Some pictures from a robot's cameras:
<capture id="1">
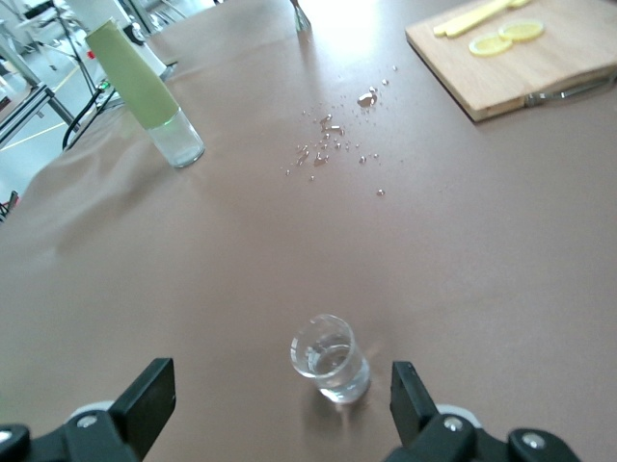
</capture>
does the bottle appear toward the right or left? left
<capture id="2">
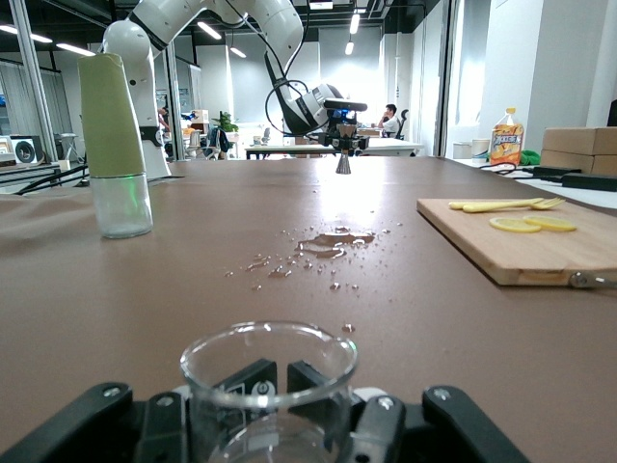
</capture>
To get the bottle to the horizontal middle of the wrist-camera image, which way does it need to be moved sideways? left
